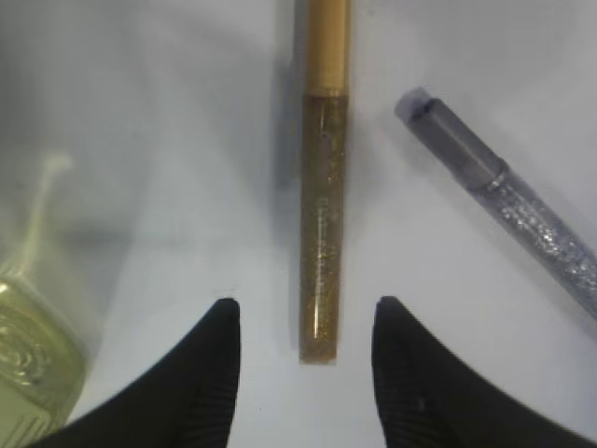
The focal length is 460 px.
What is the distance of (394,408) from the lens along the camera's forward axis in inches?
3.90

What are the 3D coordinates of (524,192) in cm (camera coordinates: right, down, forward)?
(7.1, -0.5, 14.6)

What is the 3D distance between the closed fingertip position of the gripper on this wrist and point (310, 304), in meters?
0.04

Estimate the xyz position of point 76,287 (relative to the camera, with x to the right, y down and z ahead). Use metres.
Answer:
(-0.079, 0.028, 0.165)

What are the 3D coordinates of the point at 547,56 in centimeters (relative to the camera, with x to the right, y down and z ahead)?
(7.6, -4.7, 14.2)

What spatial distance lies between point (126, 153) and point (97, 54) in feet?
0.10

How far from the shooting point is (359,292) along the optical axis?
169 mm

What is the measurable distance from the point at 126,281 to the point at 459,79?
131mm

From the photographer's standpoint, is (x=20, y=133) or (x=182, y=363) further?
(x=20, y=133)

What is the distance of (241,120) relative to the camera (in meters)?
0.15

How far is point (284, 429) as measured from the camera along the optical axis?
19.1 cm

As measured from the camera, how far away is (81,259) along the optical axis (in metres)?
0.16

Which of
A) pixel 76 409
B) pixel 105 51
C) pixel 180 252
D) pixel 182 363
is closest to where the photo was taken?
pixel 182 363

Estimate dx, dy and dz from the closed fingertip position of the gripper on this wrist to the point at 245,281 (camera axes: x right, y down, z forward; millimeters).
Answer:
(-22, -6, 44)

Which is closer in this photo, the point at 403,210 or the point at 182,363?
the point at 182,363

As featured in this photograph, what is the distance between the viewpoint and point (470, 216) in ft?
0.52

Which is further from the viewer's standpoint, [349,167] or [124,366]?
[124,366]

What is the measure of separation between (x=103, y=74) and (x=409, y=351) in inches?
4.64

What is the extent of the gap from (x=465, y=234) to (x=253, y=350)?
0.294 ft

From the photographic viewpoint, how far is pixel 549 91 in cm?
14.6

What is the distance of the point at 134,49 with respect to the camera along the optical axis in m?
0.14

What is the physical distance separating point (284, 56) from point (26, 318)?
12.3 centimetres

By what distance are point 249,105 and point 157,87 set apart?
0.03 meters

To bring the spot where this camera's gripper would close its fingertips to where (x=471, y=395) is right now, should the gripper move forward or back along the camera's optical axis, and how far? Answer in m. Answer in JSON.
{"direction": "back", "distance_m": 0.045}

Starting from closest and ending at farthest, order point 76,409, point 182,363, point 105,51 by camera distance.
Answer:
point 182,363
point 105,51
point 76,409

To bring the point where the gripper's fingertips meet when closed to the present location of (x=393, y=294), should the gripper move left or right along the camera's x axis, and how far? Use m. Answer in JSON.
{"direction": "right", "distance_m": 0.032}

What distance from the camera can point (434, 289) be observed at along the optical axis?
17.0cm
